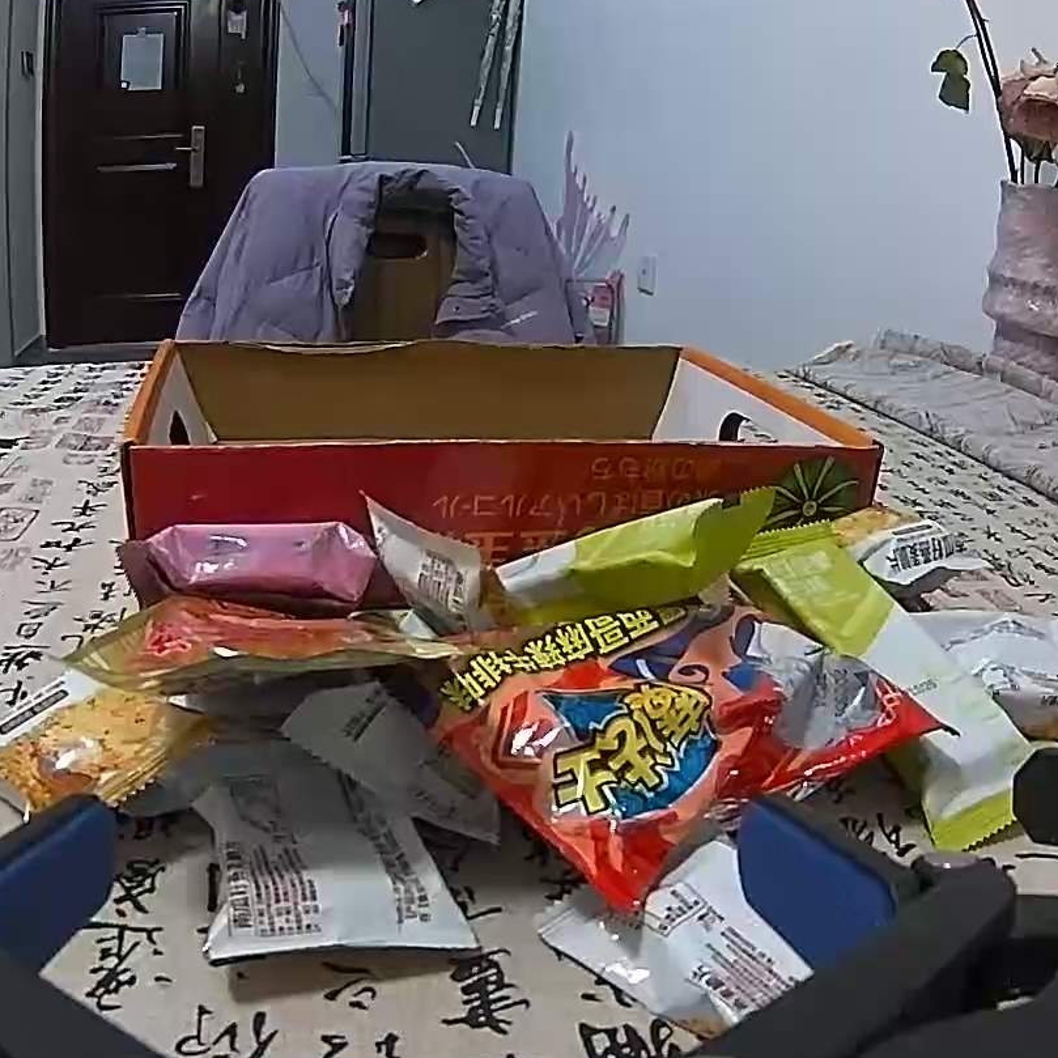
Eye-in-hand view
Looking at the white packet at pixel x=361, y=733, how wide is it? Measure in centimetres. Roughly 2.1 cm.
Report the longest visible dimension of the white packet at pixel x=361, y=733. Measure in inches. I'd say 2.4 in.
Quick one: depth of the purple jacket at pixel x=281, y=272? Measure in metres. 1.338 m or so.
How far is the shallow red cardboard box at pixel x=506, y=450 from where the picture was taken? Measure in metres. I'd estimate 0.369 m.
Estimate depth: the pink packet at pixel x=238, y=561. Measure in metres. It's 0.312 m away.
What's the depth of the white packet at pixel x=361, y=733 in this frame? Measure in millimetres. 252 mm, roughly.
